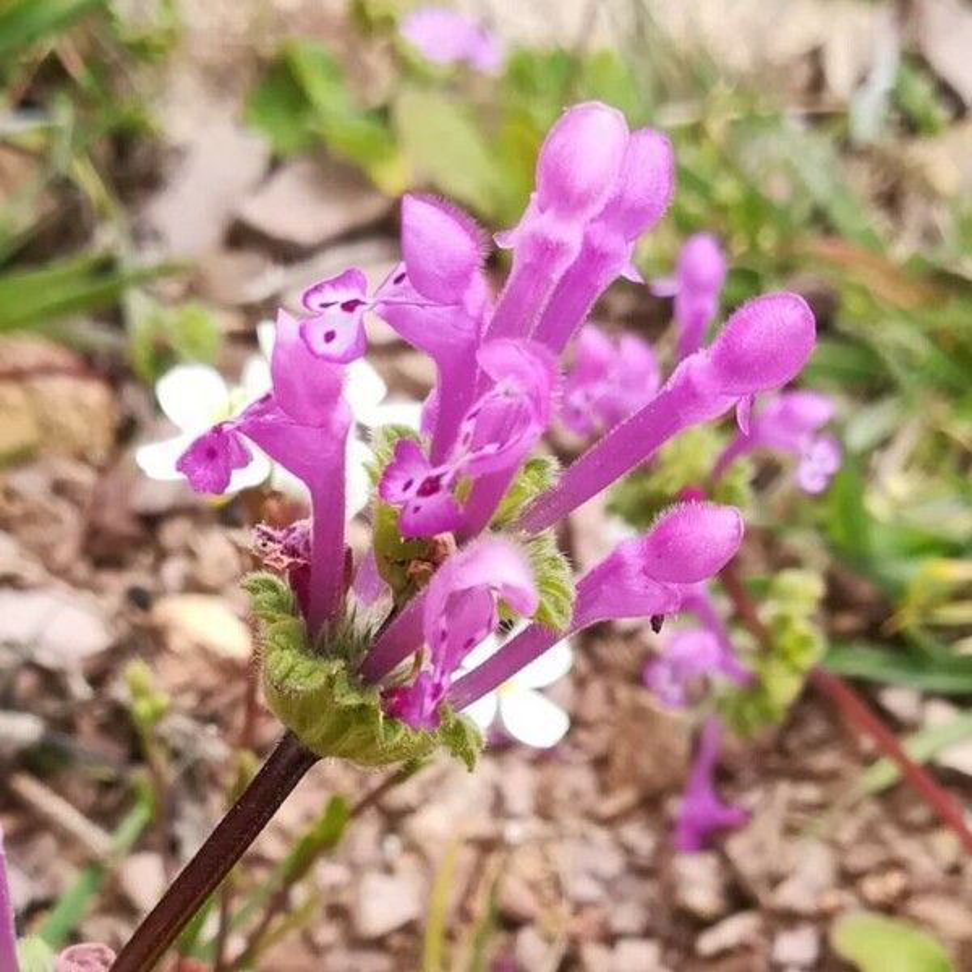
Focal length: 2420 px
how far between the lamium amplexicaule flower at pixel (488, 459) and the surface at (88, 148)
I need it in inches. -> As the crow flies, the lamium amplexicaule flower at pixel (488, 459) to the surface at (88, 148) is 5.5 inches.
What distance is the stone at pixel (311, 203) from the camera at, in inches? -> The stone at pixel (311, 203) lies at roughly 9.6 inches from the camera.
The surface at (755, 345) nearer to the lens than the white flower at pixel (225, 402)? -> yes
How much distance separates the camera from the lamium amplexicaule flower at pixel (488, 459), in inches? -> The depth of the lamium amplexicaule flower at pixel (488, 459) is 4.1 inches.
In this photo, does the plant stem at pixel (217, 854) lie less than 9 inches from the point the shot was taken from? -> yes
